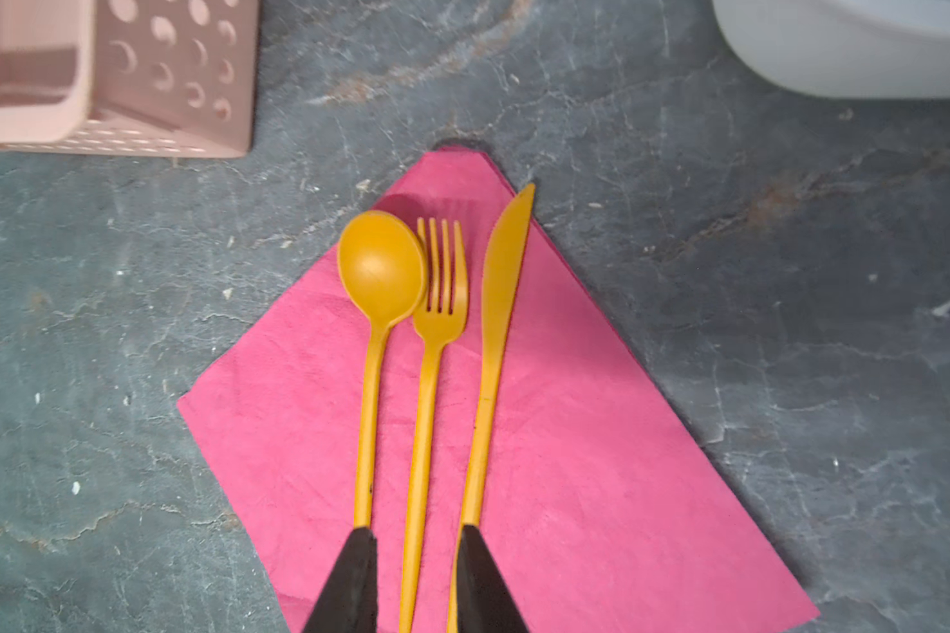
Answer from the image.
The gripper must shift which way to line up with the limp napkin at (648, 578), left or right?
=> Right
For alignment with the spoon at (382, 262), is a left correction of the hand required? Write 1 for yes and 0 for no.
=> 1
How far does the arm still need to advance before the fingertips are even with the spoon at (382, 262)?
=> 10.3 cm
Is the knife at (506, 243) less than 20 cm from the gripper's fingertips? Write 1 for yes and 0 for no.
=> 1
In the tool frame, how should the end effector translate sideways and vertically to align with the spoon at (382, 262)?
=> 1.1 cm to the left / 2.6 cm up
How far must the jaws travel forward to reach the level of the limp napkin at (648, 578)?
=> 4.0 cm
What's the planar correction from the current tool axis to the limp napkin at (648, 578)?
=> 8.8 cm to the right / 6.9 cm down
